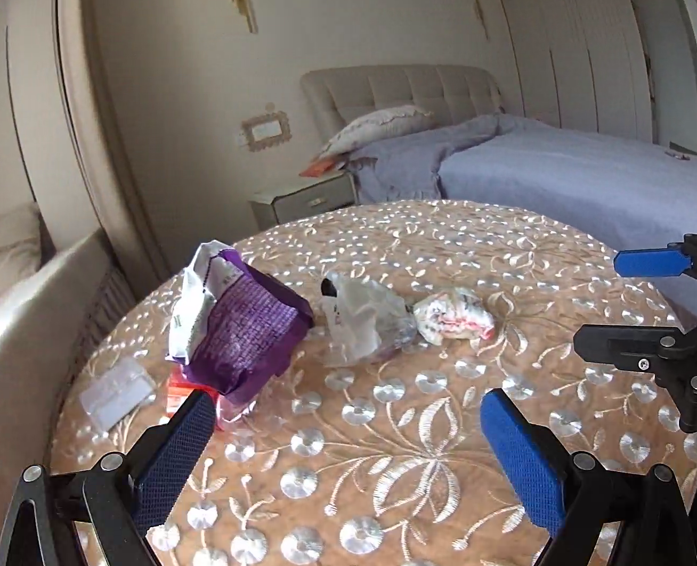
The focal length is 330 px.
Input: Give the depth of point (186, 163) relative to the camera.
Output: 1.50 m
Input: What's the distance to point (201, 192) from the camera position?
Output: 1.59 m
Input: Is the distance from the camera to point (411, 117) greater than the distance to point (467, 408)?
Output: yes
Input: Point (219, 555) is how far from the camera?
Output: 0.14 m
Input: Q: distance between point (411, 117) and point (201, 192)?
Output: 1.20 m
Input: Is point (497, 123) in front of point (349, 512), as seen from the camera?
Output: no
